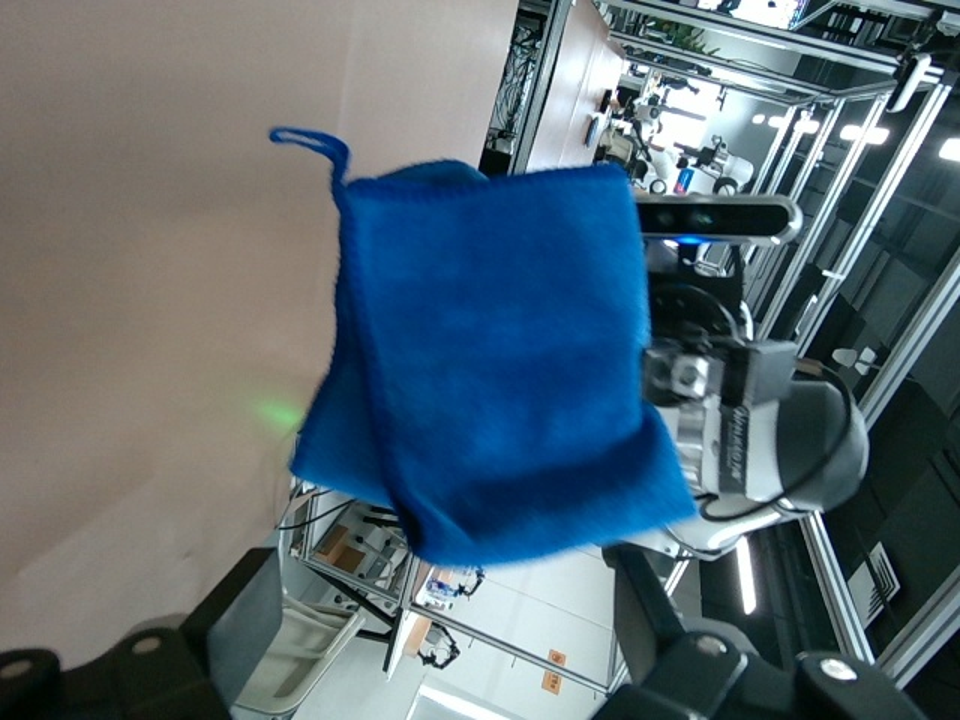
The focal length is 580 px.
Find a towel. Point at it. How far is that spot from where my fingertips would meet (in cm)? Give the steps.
Where the fingertips would meet: pixel (448, 586), depth ≈ 16.4 cm
Towel: pixel (477, 408), depth ≈ 14.9 cm
Ahead = object depth - fingertip depth = 14.9 - 16.4 = -1.5 cm
Right of the fingertips ≈ 0.9 cm
Down from the fingertips ≈ -5.1 cm
Total distance = sqrt(ahead^2 + right^2 + down^2) = sqrt((-1.5)^2 + 0.9^2 + (-5.1)^2) = 5.4 cm
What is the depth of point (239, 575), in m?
0.135
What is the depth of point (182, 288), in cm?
62.7
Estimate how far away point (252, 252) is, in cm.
72.7
